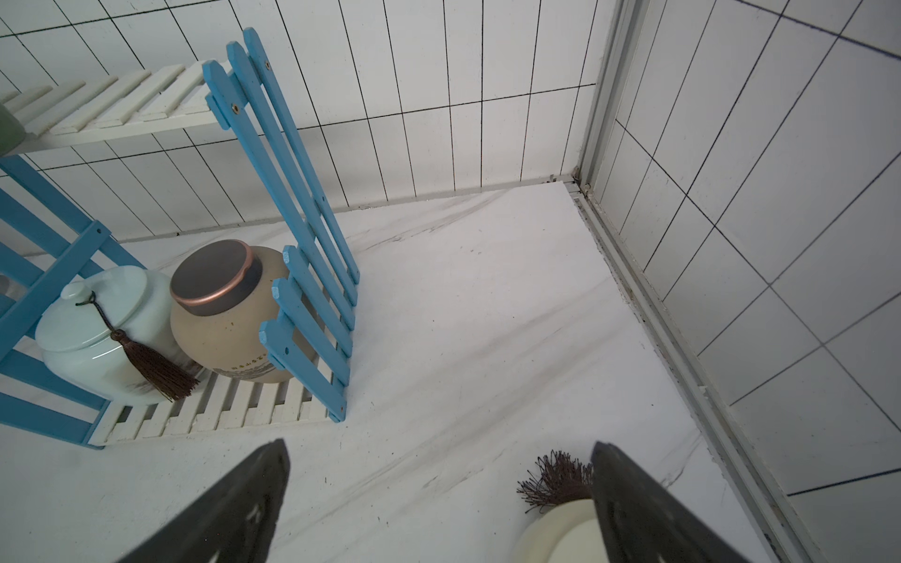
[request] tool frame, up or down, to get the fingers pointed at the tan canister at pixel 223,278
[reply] down
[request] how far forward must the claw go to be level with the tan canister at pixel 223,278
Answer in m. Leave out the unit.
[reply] 0.183
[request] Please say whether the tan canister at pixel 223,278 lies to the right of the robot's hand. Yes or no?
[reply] No.
